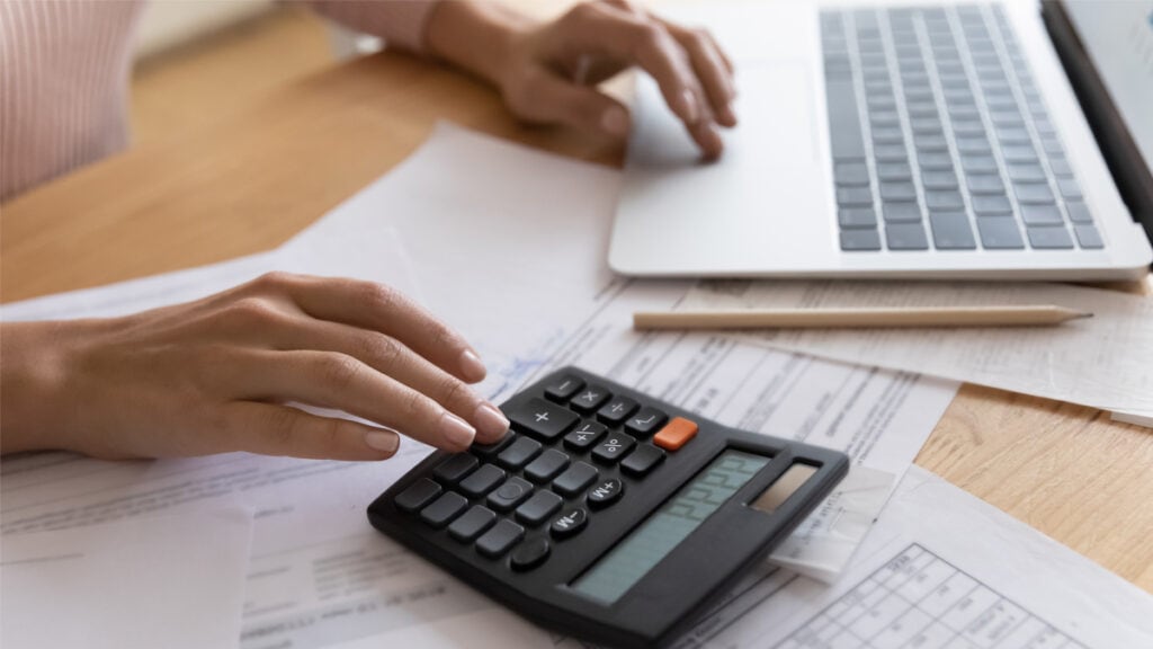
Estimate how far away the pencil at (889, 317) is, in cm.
61.1
